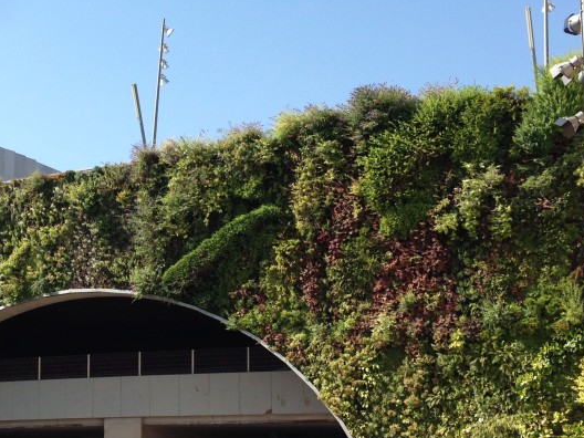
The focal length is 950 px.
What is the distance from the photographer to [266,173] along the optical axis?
2712cm

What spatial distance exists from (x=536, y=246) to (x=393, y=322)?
399cm

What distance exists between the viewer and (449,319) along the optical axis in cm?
2398

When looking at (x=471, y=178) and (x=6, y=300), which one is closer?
(x=471, y=178)

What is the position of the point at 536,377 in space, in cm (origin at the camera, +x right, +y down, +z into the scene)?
(577, 375, 2262)

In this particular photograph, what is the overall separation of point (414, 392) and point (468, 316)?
7.59 ft

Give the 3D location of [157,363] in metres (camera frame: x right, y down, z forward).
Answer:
(-4.55, 4.89, 31.66)

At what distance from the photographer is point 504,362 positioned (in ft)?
76.0

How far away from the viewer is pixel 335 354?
81.9 feet

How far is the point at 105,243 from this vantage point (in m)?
29.1

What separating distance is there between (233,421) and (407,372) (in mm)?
8788

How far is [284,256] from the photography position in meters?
26.3

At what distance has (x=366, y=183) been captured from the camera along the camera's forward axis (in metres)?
25.4

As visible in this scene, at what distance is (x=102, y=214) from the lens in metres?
29.5

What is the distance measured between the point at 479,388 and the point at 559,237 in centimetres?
416

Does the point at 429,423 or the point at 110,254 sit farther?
the point at 110,254

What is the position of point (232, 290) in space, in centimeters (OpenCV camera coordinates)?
(-169, 203, 2683)

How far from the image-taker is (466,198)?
79.6 ft

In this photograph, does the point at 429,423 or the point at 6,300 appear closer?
the point at 429,423

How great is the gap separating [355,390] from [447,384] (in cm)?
236

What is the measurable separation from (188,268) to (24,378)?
10.2 metres
